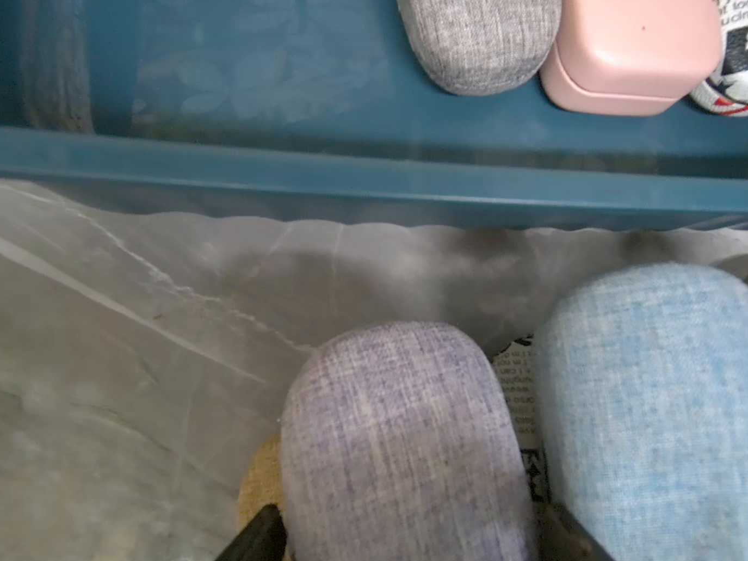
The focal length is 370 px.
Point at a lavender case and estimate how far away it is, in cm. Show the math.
Pixel: (399, 450)
Edge pixels: (281, 486), (528, 486)
Apparent span = 528 - 281 = 247 px
Real span: about 5.6 cm
Depth = focal length * real span / apparent span = 370 * 5.6 / 247 = 8.4 cm
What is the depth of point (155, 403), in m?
0.130
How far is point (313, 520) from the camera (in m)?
0.076
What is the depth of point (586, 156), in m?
0.168
